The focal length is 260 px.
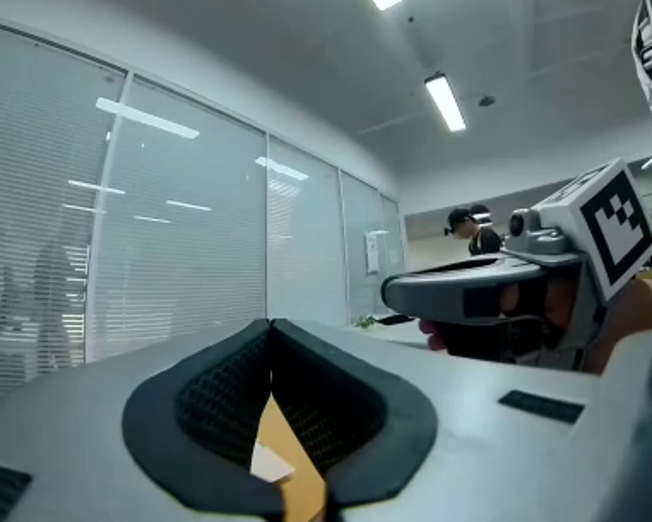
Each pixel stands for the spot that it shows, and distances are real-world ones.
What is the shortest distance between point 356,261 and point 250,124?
6.454 ft

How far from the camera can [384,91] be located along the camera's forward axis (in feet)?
10.38

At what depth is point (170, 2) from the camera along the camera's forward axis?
1038mm

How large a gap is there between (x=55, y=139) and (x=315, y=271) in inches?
85.27

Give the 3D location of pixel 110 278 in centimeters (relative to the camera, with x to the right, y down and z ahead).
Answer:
(-101.0, 13.8, 98.8)

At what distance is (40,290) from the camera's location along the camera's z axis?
71.2 cm

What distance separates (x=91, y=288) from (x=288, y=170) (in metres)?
1.74

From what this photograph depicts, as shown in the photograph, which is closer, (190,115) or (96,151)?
(96,151)

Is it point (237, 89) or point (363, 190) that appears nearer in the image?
point (237, 89)

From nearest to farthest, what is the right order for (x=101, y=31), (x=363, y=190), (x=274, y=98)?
(x=101, y=31)
(x=274, y=98)
(x=363, y=190)

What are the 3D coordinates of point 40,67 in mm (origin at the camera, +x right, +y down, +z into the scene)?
(-1351, -865, 518)

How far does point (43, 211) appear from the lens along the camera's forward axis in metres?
0.70

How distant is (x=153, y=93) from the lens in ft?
3.54

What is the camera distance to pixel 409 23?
6.845ft

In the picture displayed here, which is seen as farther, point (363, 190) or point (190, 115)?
point (363, 190)

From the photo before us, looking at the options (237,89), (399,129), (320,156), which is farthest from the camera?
(399,129)

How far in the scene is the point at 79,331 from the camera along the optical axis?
86.5 centimetres

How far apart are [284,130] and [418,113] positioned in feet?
8.47

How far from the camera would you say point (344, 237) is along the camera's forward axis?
9.547 ft

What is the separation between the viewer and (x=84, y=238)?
871mm

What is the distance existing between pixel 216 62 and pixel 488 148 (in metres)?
4.50

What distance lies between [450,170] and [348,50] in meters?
2.82

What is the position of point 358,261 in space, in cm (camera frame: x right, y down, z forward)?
(38.7, 0.4, 315.9)
